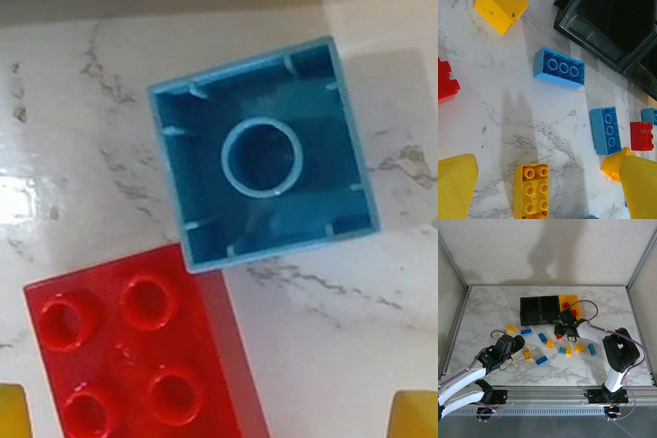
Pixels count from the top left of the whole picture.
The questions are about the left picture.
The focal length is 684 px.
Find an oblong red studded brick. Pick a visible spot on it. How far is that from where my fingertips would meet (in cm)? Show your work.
Where the fingertips would meet: at (209, 424), depth ≈ 9.3 cm
Oblong red studded brick: at (153, 381), depth ≈ 11.4 cm
Forward = object depth - fingertip depth = 11.4 - 9.3 = 2.1 cm
Right of the fingertips ≈ -0.9 cm
Down from the fingertips ≈ 0.1 cm
Straight-line distance = sqrt(forward^2 + right^2 + down^2) = sqrt(2.1^2 + (-0.9)^2 + 0.1^2) = 2.3 cm
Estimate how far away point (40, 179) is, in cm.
14.2
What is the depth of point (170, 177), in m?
0.110
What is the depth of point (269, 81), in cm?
11.3
